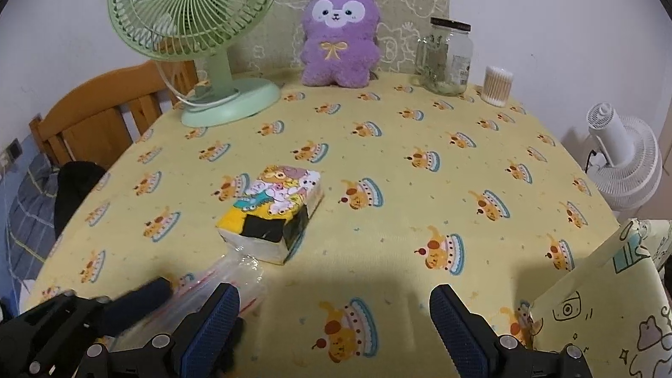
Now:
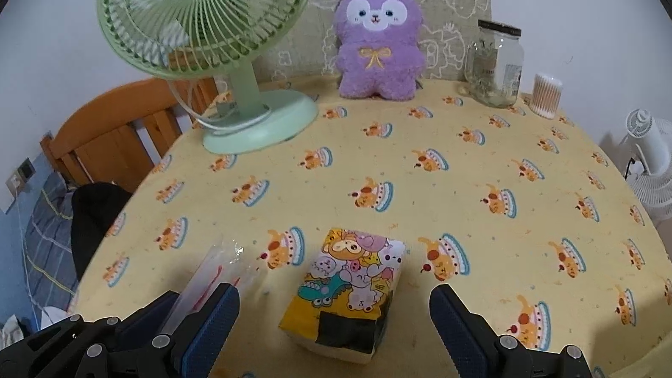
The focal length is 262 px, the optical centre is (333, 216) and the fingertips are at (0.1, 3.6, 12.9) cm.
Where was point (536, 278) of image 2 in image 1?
[450, 215]
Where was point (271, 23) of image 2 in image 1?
[243, 18]
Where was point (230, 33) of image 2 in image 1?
[209, 26]
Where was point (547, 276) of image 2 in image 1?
[463, 215]
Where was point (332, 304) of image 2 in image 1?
[256, 209]
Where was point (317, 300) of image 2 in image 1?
[245, 207]
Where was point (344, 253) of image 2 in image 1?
[272, 179]
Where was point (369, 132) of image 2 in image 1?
[319, 110]
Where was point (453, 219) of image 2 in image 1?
[376, 169]
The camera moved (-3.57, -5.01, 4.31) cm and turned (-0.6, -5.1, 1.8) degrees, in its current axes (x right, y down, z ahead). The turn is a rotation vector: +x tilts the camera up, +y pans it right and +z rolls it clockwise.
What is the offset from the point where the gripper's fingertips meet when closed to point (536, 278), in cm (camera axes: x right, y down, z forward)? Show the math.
Same point in image 1: (450, 215)
Lens distortion: too large to triangulate
Depth: about 14.3 cm
Right of the camera: about 14.6 cm
Down from the camera: about 4.4 cm
From the fingertips = (right, down, depth) - fingertips = (14.6, 4.4, 14.3) - (0.1, 3.6, 12.9) = (14.5, 0.8, 1.4) cm
Between the fingers? no
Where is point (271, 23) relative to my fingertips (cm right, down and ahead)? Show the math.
Same point in image 1: (243, 18)
Lens distortion: too large to triangulate
Depth: about 20.2 cm
Right of the camera: about -6.2 cm
Down from the camera: about -19.1 cm
From the fingertips = (right, down, depth) - fingertips = (-6.2, -19.1, 20.2) - (0.1, 3.6, 12.9) = (-6.3, -22.7, 7.3) cm
Between the fingers? no
